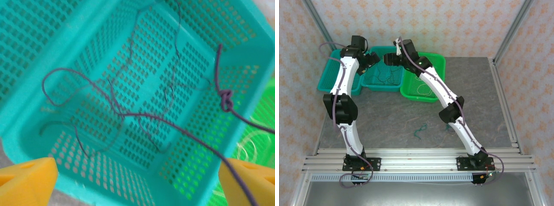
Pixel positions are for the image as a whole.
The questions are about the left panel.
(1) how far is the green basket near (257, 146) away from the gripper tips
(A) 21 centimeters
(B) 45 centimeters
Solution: B
